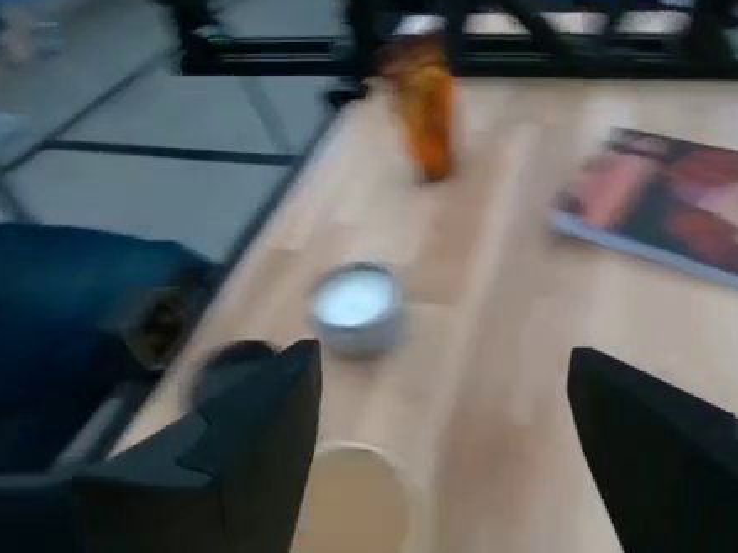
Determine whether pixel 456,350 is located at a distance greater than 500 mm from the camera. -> No.
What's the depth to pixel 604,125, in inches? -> 19.9 in.
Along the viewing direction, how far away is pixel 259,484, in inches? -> 2.8 in.
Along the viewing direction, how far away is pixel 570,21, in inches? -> 26.2 in.
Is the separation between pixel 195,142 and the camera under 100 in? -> Yes.
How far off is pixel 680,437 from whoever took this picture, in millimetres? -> 69 mm.
